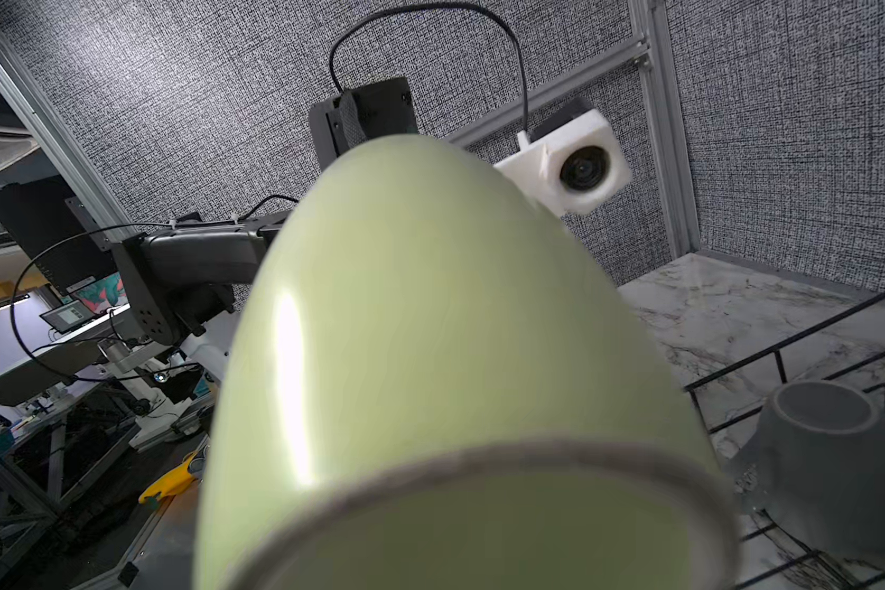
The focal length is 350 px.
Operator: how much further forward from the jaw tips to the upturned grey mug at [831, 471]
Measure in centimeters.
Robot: 11.5
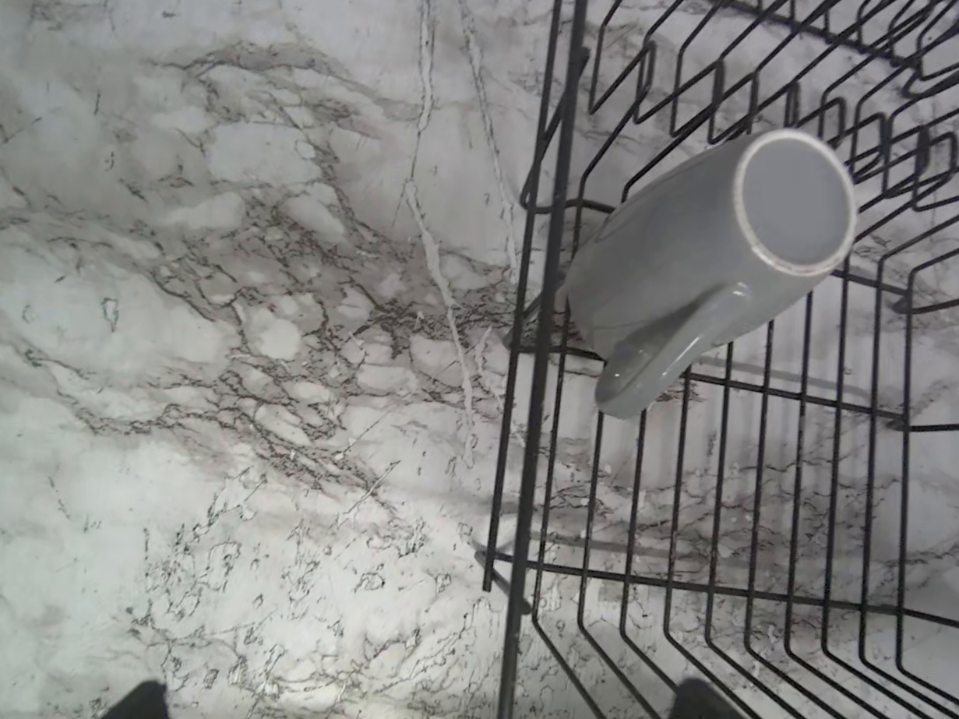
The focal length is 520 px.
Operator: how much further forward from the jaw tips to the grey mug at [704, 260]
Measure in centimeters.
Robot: 13.6
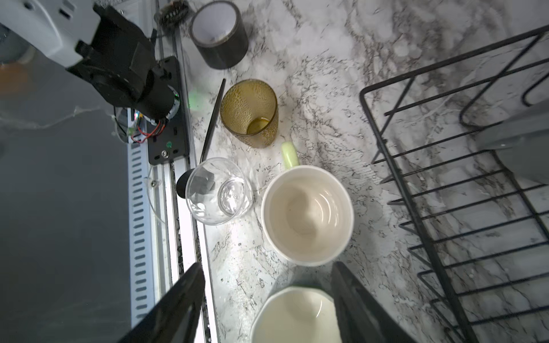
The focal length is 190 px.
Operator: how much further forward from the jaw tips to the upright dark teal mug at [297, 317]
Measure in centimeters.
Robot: 7.3
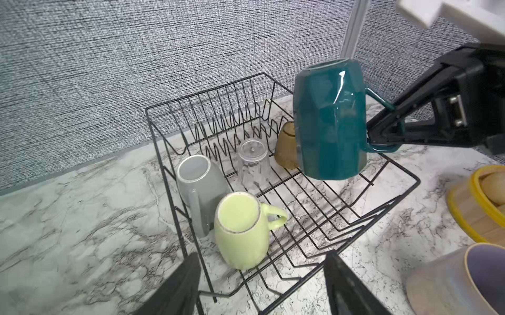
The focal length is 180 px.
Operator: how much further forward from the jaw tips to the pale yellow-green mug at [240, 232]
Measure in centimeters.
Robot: 8.8
